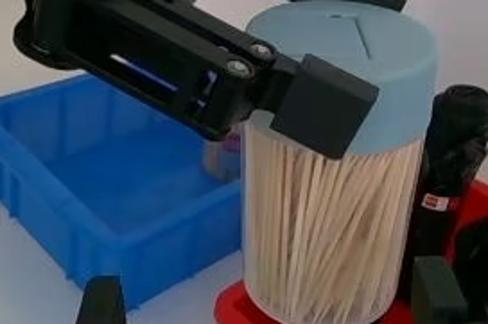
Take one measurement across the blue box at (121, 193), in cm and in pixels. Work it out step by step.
Actual size: about 17.9 cm
Edge pixels: (27, 92), (195, 271)
Size in pixels = sqrt((195 - 27)^2 + (271 - 92)^2) = 245 px
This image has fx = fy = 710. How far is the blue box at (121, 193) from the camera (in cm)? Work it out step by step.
Depth = focal length * actual size / size in pixels = 710 * 17.9 / 245 = 51.9 cm
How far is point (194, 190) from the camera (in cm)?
56.3
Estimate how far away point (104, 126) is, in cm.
58.1
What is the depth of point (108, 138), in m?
0.590
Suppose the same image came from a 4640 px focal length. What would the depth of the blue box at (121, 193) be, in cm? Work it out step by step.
Depth = focal length * actual size / size in pixels = 4640 * 17.9 / 245 = 339.0 cm
